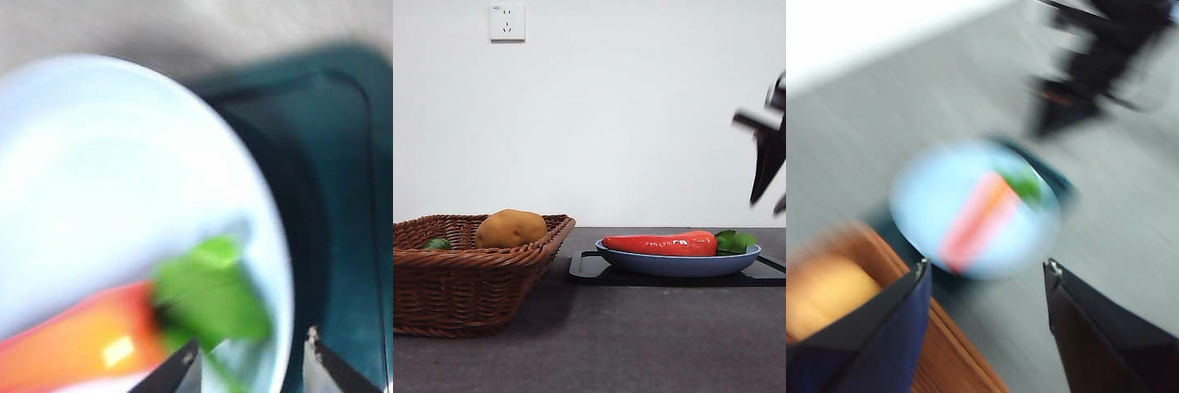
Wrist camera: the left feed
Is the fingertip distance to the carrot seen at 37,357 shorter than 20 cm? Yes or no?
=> Yes.
